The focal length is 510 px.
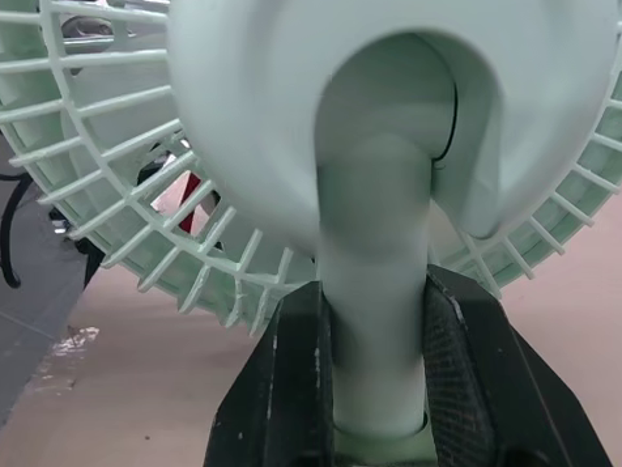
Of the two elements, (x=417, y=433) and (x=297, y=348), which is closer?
(x=297, y=348)

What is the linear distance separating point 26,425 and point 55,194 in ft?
0.661

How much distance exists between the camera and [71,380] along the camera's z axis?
27.4 cm

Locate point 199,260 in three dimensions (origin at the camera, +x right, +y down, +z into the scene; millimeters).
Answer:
(-23, 6, 107)

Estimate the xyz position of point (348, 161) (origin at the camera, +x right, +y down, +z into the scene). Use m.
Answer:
(0.005, -0.010, 0.071)

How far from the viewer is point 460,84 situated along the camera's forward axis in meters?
0.065

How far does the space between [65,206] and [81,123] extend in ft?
0.057

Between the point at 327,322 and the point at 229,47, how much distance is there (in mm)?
42

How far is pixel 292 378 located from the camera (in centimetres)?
6.5

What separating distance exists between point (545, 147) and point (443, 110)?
14 mm

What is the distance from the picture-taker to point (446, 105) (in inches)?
2.66

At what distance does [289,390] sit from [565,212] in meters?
0.081

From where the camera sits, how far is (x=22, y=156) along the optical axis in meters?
0.094

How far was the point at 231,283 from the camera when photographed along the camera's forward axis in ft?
0.356

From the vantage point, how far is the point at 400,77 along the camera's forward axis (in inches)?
2.59

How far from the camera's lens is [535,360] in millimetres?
65

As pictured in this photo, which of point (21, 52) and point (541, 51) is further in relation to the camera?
point (21, 52)

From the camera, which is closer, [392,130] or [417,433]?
[392,130]

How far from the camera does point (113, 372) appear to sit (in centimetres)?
27.9

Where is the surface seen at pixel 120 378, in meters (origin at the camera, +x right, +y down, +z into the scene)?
(-0.101, 0.077, 0.273)

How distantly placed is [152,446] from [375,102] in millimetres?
214
